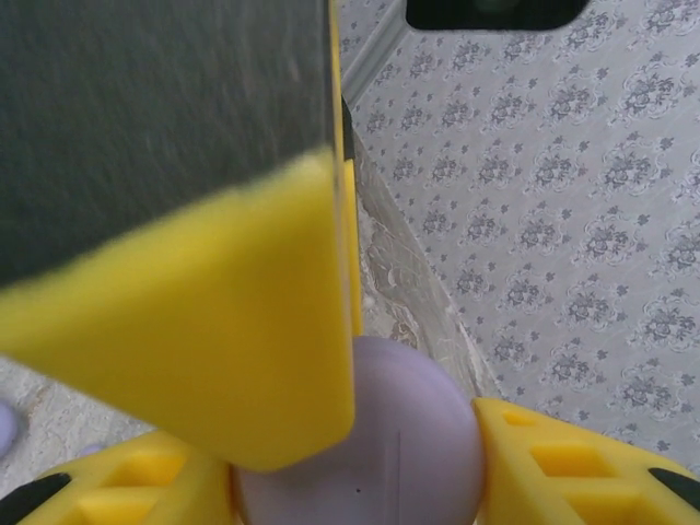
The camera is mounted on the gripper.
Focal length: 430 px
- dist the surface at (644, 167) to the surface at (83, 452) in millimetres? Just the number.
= 622
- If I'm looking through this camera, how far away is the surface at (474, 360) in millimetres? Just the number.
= 622
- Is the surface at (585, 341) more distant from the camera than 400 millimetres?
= Yep
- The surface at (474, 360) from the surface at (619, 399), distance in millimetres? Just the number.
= 184
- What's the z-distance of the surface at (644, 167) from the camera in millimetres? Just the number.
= 496
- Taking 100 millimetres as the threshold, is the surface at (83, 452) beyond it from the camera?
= Yep
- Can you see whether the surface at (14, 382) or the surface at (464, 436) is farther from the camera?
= surface at (14, 382)
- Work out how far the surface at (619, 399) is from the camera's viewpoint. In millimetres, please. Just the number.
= 526
